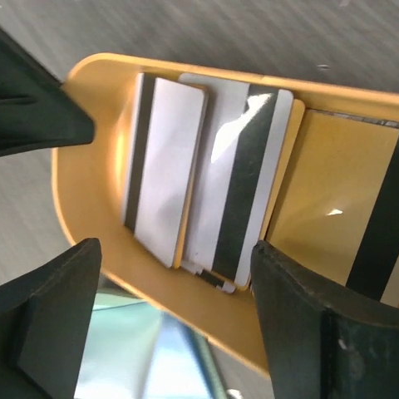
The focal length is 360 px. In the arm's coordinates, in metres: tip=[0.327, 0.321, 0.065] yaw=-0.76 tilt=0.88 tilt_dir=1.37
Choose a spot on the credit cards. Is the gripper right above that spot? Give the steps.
Credit cards: at (231, 183)
Going straight down, the gripper lands at: (199, 236)
Error right in the image ≈ 0.016 m
Error up in the image ≈ 0.026 m
Image right, in the arm's axes = (cos(yaw), sin(yaw)) = (cos(-0.76), sin(-0.76)) = (0.725, -0.689)
Image up, in the arm's axes = (-sin(yaw), cos(yaw)) = (0.689, 0.725)
Move = error right × image right + error up × image up = 0.016 × (0.725, -0.689) + 0.026 × (0.689, 0.725) = (0.030, 0.008) m
Target = tip + move = (0.327, 0.321) + (0.030, 0.008) = (0.357, 0.329) m
Length of the move = √(0.030² + 0.008²) = 0.031 m
Lined up (within 0.02 m)? 0.031 ≥ 0.02, so no
